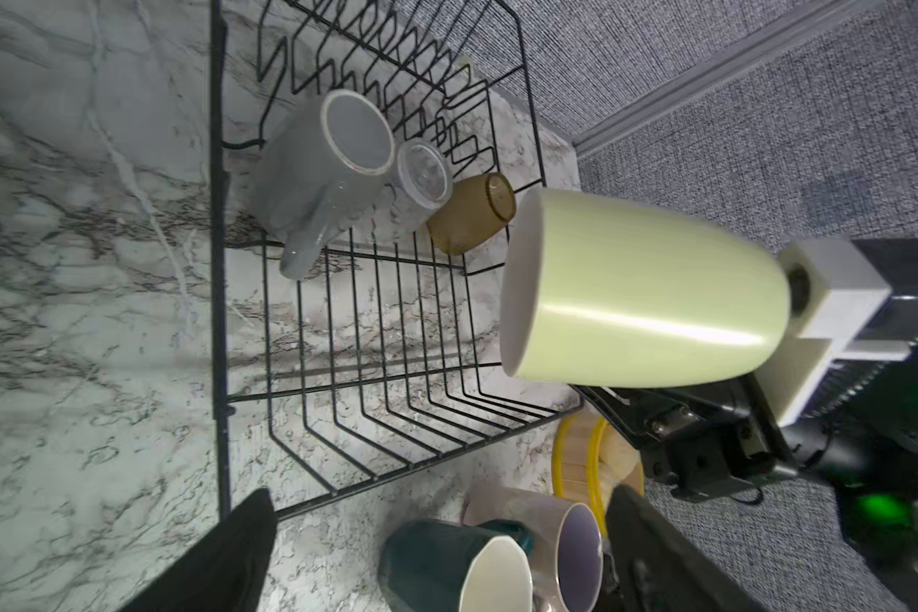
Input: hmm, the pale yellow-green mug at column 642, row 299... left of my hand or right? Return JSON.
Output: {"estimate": "right"}
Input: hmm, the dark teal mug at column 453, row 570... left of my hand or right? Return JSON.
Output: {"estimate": "right"}
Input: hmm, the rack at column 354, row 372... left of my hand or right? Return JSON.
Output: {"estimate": "left"}
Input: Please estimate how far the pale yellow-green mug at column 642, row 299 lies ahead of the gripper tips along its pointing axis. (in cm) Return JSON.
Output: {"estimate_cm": 4.4}
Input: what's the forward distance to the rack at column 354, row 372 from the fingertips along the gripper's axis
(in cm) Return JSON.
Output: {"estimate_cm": 20.5}
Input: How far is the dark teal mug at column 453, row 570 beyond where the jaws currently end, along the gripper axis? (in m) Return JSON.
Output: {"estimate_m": 0.081}
